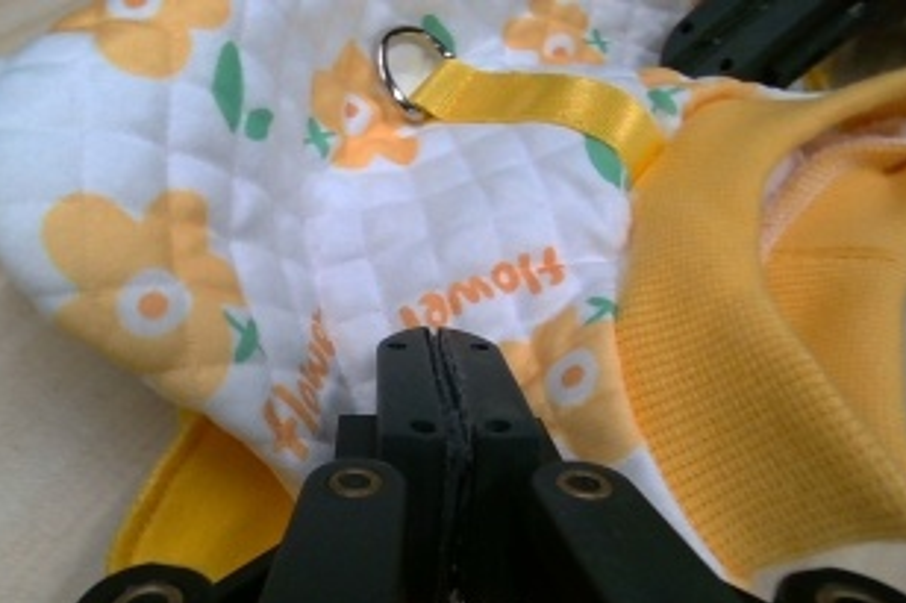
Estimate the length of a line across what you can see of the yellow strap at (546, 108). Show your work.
True span ~ 4.8 cm
Edge pixels: (431, 74), (662, 143)
Span in pixels = sqrt((662 - 431)**2 + (143 - 74)**2) = 241 px
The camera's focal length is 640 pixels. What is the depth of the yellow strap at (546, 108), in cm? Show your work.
Distance from the camera = focal length * true span / span in pixels = 640 * 4.8 / 241 = 12.7 cm
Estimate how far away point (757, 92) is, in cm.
13.8
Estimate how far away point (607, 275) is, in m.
0.10
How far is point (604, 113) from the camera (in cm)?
11.3
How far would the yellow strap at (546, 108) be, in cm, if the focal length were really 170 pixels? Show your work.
Distance from the camera = focal length * true span / span in pixels = 170 * 4.8 / 241 = 3.4 cm
